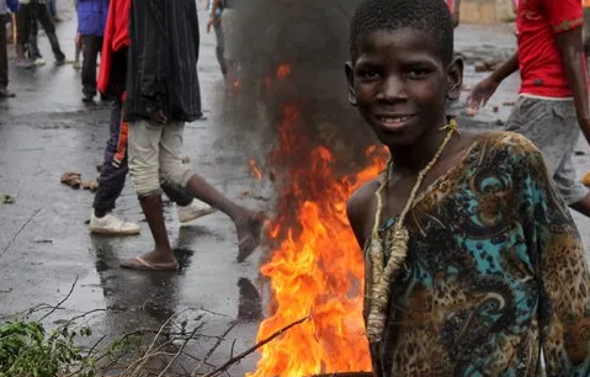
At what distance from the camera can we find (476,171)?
2288 mm

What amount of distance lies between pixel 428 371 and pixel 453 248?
0.87 feet

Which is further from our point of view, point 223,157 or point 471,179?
point 223,157

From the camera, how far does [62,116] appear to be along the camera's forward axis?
1304 centimetres

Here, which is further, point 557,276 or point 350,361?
point 350,361

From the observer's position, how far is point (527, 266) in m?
2.29

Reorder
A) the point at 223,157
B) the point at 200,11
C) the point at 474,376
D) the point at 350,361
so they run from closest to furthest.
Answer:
1. the point at 474,376
2. the point at 350,361
3. the point at 223,157
4. the point at 200,11

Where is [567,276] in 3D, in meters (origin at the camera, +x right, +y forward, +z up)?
(0.56, 2.27, -0.18)

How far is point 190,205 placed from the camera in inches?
309

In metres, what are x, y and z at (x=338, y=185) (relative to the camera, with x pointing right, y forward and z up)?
(0.20, 5.00, 0.01)

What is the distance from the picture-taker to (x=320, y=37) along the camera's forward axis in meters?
5.19

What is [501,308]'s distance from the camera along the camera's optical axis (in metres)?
2.26

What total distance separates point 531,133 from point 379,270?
12.3 ft

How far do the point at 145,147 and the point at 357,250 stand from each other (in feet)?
7.42

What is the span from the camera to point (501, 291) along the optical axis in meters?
2.25

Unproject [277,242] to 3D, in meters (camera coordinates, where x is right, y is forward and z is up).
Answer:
(-0.08, 5.25, -0.26)

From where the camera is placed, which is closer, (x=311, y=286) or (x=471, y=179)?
(x=471, y=179)

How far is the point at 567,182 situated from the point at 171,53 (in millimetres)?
2400

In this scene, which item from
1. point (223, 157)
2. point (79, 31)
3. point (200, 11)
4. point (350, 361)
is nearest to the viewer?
point (350, 361)

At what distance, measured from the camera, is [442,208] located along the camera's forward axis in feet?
7.55

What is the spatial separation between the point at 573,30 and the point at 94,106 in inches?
357

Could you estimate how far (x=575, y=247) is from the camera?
2.28 meters

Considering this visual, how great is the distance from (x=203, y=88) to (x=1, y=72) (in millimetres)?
2765
